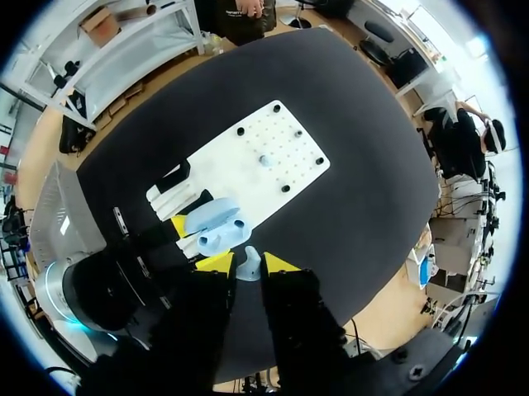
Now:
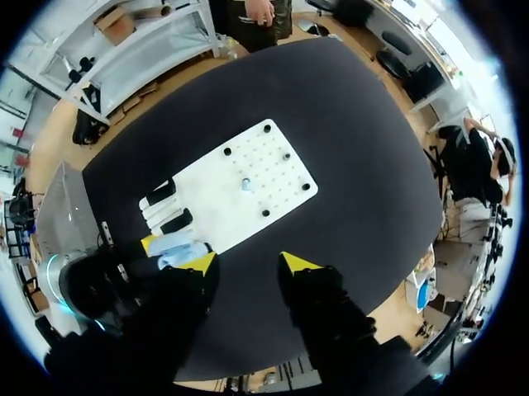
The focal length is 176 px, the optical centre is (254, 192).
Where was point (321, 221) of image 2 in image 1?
[336, 193]
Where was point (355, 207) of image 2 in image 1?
[363, 179]
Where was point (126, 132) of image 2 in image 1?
[125, 123]
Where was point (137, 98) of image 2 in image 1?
[123, 100]
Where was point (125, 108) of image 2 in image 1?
[111, 111]
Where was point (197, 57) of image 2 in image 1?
[182, 55]
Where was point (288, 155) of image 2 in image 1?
[299, 132]
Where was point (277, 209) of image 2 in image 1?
[295, 184]
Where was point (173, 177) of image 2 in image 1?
[188, 159]
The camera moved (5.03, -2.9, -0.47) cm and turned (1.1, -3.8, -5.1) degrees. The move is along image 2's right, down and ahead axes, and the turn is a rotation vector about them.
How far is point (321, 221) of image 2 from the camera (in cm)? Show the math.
Same point in image 1: (336, 193)
Lens distortion: too large to triangulate
Depth: about 29.0 cm
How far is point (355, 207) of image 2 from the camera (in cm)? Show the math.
Same point in image 1: (363, 179)
Lens distortion: too large to triangulate
Depth: about 29.3 cm
